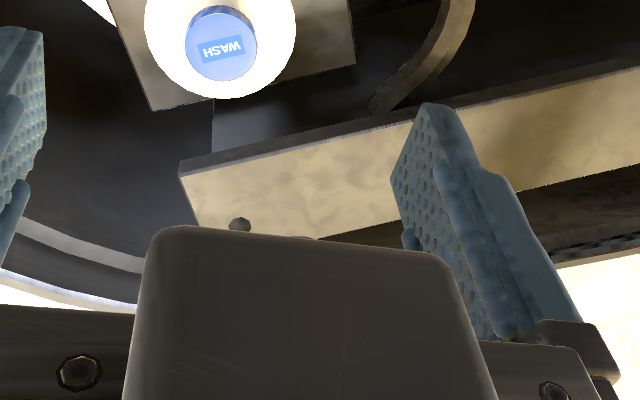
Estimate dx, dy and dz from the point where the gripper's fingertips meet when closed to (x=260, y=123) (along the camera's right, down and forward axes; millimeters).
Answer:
(-50, -69, 544)

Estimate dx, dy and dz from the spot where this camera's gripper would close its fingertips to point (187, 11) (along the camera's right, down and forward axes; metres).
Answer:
(-0.087, -0.132, 0.324)

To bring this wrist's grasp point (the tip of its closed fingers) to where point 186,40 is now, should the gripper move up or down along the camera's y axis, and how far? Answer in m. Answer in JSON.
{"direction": "up", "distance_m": 0.104}

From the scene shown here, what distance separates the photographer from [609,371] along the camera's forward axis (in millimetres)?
97

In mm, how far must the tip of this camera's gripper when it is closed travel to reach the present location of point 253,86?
393

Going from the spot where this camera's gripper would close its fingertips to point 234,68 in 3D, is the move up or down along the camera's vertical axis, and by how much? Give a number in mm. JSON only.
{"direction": "up", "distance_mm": 86}

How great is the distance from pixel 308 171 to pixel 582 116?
281mm

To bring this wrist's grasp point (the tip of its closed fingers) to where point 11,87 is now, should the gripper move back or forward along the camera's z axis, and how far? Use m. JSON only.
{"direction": "back", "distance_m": 0.039}

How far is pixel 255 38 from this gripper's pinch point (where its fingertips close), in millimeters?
336

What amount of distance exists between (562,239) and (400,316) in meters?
0.709

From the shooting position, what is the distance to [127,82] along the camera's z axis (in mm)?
907

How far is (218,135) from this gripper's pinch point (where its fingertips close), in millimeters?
552

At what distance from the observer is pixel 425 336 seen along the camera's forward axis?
5.2 centimetres

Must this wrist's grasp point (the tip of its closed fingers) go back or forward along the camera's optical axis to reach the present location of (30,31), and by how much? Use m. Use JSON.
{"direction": "back", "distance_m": 0.022}

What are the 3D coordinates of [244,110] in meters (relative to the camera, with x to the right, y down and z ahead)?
(-0.095, -0.113, 0.735)

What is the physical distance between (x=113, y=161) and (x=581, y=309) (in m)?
1.687

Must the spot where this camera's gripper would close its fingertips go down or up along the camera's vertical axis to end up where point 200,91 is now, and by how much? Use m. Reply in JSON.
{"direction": "up", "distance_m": 0.077}

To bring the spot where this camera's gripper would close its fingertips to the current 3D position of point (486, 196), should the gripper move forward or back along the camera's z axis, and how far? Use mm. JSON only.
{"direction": "back", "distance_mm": 26}

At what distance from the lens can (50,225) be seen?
0.603m

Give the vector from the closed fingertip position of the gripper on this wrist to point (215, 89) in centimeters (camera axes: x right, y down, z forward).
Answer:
(-7.4, -7.8, 37.7)
